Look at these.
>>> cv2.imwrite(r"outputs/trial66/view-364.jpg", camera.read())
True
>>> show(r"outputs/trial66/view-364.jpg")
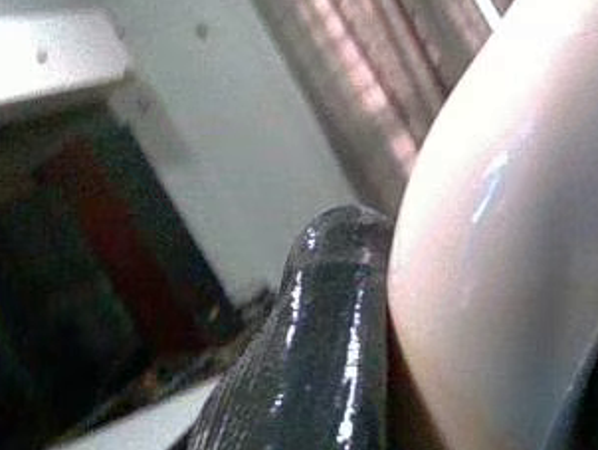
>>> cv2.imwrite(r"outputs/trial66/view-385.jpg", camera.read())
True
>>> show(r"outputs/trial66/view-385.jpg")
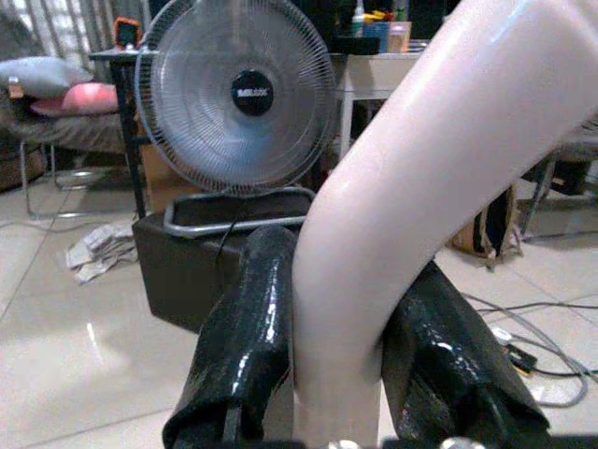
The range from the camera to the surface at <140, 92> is 753 millimetres.
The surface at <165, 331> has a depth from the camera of 1005 millimetres.
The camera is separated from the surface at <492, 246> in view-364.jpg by 64 millimetres.
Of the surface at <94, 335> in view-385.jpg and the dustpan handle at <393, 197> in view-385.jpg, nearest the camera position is the dustpan handle at <393, 197> in view-385.jpg.
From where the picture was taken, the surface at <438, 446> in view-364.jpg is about 69 millimetres away.
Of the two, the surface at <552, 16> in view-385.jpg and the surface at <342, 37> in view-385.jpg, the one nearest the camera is the surface at <552, 16> in view-385.jpg.
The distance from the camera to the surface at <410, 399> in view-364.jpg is 70 millimetres.
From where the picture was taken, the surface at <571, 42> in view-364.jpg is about 60 millimetres away.
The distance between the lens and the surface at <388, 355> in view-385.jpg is 70 millimetres.
